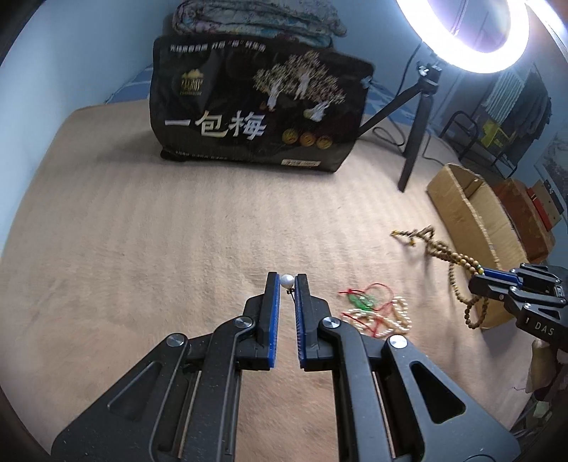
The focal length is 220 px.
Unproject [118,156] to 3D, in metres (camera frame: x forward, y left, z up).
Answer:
(0.216, 0.220, 0.090)

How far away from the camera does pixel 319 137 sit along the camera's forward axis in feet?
0.76

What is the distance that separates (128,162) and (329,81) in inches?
9.99

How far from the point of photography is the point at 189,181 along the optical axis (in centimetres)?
21.9

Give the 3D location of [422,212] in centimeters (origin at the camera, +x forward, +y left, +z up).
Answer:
(28.0, -20.4, 1.8)

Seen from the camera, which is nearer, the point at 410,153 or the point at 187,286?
the point at 187,286

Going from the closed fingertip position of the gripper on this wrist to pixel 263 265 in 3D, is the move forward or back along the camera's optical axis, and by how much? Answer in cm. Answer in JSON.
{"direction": "forward", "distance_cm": 5.4}

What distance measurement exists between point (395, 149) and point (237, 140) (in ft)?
1.03

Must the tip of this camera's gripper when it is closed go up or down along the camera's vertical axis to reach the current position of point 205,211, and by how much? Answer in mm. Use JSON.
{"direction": "up", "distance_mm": 47}

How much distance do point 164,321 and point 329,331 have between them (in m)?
0.13

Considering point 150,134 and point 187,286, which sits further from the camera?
point 150,134

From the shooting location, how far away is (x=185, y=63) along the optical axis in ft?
0.51

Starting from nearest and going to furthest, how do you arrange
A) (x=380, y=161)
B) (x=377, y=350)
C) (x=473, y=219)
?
1. (x=377, y=350)
2. (x=473, y=219)
3. (x=380, y=161)

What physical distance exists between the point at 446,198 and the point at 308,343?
316 millimetres

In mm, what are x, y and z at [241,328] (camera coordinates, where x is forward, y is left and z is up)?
(76, 17, -40)

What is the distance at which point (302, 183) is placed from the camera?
9.96 inches

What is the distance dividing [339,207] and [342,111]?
11.0 cm

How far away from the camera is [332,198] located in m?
0.25

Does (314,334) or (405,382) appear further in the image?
(314,334)

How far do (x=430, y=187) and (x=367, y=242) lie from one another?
0.19m

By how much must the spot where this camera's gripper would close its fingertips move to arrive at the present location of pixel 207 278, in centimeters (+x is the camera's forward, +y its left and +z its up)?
(3.5, 6.2, -0.9)

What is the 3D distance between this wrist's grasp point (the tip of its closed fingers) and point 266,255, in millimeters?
62

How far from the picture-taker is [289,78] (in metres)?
0.18

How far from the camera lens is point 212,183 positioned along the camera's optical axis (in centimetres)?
22.4

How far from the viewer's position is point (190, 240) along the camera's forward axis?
0.18m

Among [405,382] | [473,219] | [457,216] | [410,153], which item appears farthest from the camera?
[410,153]

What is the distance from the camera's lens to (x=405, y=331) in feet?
0.56
